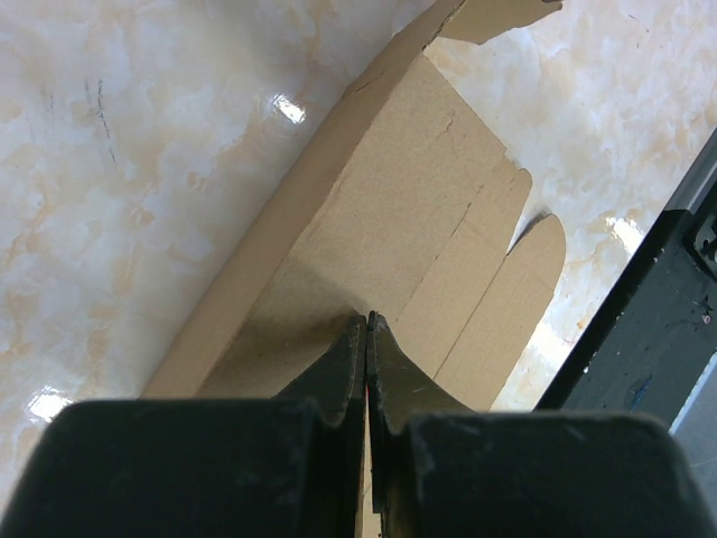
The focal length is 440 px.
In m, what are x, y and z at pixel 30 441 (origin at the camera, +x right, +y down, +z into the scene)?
(-0.149, 0.076, 0.193)

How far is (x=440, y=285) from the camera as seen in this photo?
26.2cm

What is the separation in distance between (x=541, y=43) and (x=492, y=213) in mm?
110

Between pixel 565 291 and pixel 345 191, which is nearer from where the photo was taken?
pixel 345 191

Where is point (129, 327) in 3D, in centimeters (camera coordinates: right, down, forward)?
(-10.9, 2.7, 20.2)

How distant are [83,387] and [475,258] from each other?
218 millimetres

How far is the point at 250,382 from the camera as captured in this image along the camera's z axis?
0.137m

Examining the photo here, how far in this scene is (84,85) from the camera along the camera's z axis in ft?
0.599

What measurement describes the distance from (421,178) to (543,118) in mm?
169

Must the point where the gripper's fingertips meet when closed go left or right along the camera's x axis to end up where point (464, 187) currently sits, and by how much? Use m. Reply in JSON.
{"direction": "right", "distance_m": 0.036}

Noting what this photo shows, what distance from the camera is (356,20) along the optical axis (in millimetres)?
223

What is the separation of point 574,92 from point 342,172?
0.221 meters

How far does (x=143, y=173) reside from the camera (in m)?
0.196

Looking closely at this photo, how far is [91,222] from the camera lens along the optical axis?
0.190 m

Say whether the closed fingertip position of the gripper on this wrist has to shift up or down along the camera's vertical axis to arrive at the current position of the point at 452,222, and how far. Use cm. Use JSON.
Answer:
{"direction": "up", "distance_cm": 3.7}

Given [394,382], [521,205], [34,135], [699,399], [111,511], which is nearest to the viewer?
[111,511]

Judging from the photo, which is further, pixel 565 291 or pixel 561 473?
pixel 565 291

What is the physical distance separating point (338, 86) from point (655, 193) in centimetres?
25.8

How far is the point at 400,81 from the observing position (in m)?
0.141

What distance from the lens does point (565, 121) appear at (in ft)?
0.931

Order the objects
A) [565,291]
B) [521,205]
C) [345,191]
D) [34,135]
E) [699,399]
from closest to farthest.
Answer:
[345,191], [34,135], [521,205], [565,291], [699,399]

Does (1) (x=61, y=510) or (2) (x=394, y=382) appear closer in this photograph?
(1) (x=61, y=510)

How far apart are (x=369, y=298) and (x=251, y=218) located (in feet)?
0.306

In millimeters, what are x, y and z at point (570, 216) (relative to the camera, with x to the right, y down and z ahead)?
(141, -36, 297)

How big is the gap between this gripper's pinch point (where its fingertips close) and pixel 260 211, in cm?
9.9

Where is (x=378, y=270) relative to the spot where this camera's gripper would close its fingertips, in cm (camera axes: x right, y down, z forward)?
(0.4, -1.9, 0.2)

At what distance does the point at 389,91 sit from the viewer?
0.476 ft
